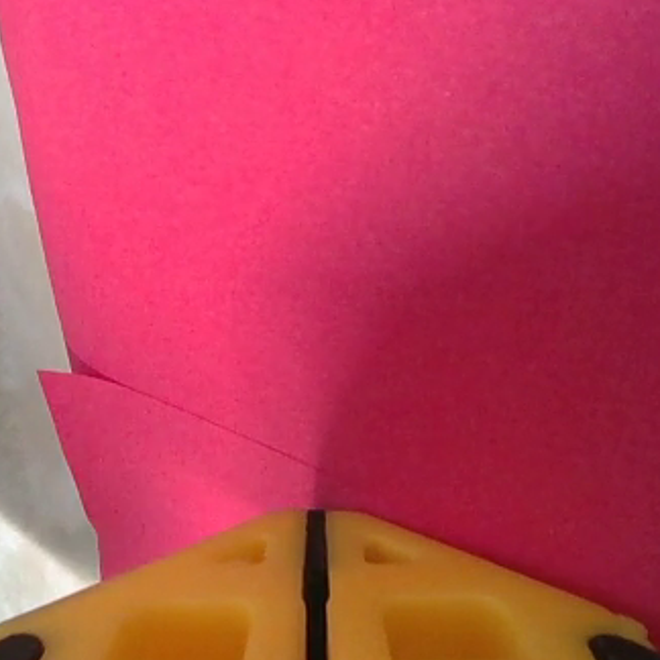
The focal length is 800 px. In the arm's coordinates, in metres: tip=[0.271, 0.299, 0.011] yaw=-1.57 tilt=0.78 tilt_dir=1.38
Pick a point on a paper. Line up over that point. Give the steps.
Paper: at (453, 84)
Where the gripper would land: (328, 544)
Error right in the image ≈ 0.015 m
Error up in the image ≈ 0.055 m
Image right, in the arm's axes = (cos(yaw), sin(yaw)) = (cos(-1.57), sin(-1.57)) = (0.001, -1.000)
Image up, in the arm's axes = (-sin(yaw), cos(yaw)) = (1.000, 0.001)
Move = error right · image right + error up · image up = 0.015 · (0.001, -1.000) + 0.055 · (1.000, 0.001) = (0.055, -0.015) m
New position = tip + move = (0.271, 0.299) + (0.055, -0.015) = (0.326, 0.284) m
Length of the move = √(0.055² + (-0.015)²) = 0.057 m
Lined up before the move (within 0.02 m)? 0.057 ≥ 0.02, so no
